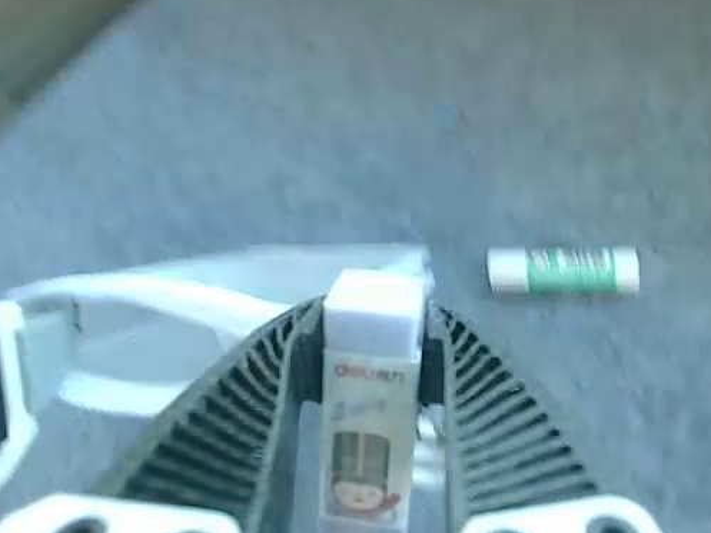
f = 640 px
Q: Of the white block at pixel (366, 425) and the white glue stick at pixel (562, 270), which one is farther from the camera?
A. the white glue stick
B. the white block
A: A.
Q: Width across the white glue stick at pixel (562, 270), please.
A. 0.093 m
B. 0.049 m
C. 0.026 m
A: C.
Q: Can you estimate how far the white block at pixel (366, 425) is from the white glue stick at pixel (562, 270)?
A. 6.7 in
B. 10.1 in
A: B.
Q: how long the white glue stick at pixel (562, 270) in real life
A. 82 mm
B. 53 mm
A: A.
